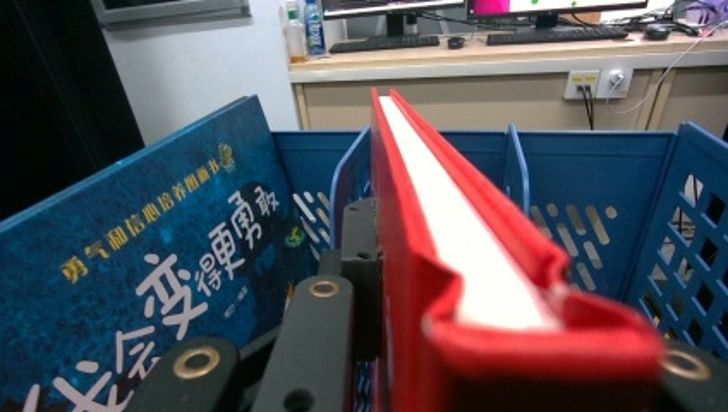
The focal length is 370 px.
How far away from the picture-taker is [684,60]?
3.482 ft

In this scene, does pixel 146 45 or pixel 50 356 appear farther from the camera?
pixel 146 45

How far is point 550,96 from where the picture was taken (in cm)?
119.4

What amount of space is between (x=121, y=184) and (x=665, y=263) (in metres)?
0.262

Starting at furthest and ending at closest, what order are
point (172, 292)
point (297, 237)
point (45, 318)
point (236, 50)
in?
point (236, 50) > point (297, 237) > point (172, 292) > point (45, 318)

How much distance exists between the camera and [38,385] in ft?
0.366

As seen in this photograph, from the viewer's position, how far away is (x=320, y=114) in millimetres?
1418

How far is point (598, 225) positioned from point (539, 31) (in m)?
1.411

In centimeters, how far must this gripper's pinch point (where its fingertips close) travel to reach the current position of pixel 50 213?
10.9

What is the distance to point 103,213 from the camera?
135mm

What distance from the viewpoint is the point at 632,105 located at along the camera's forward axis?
1.156m

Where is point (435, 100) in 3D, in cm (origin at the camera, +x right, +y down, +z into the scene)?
(25.1, -36.5, 128.7)

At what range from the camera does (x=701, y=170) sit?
171mm

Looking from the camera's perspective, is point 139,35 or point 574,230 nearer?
point 574,230

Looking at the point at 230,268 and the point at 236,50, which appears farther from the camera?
the point at 236,50

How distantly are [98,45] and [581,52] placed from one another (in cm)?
153.2

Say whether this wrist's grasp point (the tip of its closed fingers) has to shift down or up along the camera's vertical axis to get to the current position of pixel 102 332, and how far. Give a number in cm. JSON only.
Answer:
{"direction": "down", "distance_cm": 3.8}

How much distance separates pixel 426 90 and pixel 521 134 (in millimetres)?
1127

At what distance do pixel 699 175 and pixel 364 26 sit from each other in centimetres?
179.3

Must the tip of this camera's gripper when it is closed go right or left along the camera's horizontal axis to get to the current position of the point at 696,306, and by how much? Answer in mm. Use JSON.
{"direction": "right", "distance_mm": 145}

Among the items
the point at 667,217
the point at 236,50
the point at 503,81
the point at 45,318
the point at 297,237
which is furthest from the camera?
the point at 236,50

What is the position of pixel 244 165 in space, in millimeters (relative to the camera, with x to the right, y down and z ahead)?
(-69, -24, 219)

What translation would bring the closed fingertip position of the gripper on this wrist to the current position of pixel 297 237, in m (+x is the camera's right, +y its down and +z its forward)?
(-0.056, 0.017, 0.160)

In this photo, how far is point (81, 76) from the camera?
4.073 feet

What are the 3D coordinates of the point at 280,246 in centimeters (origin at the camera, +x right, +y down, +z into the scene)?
(-5.5, 2.7, 24.9)

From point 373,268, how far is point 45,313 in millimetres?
104

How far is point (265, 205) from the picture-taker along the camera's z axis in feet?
0.773
